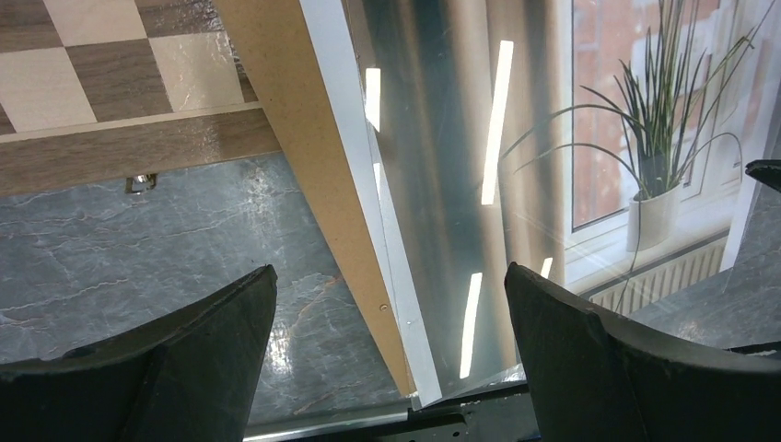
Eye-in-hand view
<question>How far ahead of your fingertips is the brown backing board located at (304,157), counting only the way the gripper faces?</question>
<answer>approx. 69 mm</answer>
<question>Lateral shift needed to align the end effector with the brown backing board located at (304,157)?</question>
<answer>43 mm to the left</answer>
